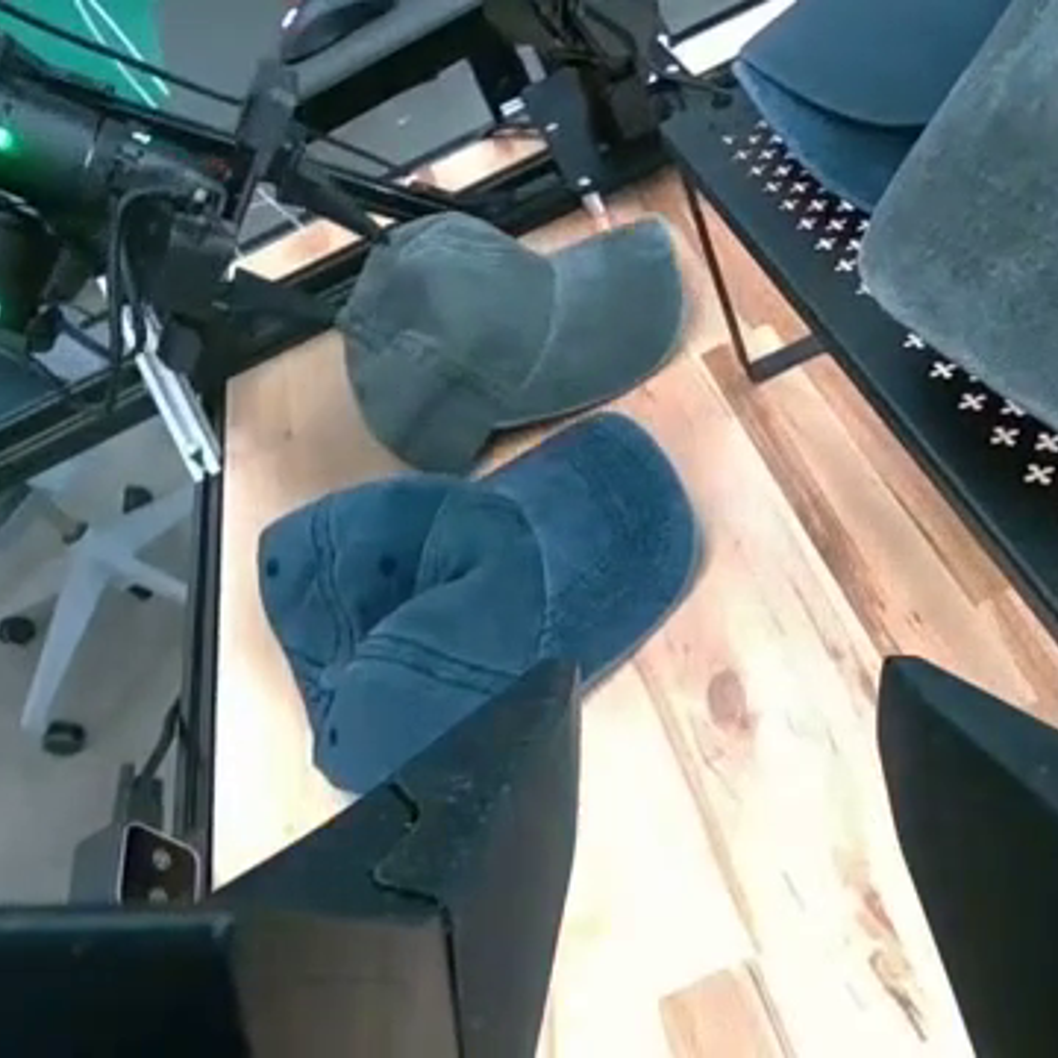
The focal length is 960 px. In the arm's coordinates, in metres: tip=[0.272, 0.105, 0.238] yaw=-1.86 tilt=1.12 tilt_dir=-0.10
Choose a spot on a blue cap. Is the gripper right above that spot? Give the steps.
Blue cap: pixel (442, 577)
Where the gripper would land: below the picture
Error right in the picture ≈ -0.197 m
Error up in the picture ≈ 0.220 m
Picture right, in the arm's axes = (cos(yaw), sin(yaw)) = (cos(-1.86), sin(-1.86)) = (-0.285, -0.958)
Picture up, in the arm's axes = (-sin(yaw), cos(yaw)) = (0.958, -0.285)
Move = error right × picture right + error up × picture up = -0.197 × (-0.285, -0.958) + 0.220 × (0.958, -0.285) = (0.267, 0.126) m
Target = tip + move = (0.272, 0.105) + (0.267, 0.126) = (0.539, 0.231) m
Length of the move = √(0.267² + 0.126²) = 0.295 m
Lined up (within 0.02 m)? 0.295 ≥ 0.02, so no
